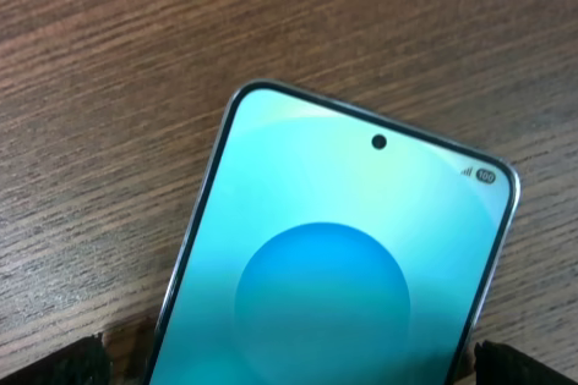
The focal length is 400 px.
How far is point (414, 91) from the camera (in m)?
0.101
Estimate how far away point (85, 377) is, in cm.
8.5
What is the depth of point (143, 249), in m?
0.100
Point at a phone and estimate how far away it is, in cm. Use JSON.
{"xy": [355, 209], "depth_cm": 9.3}
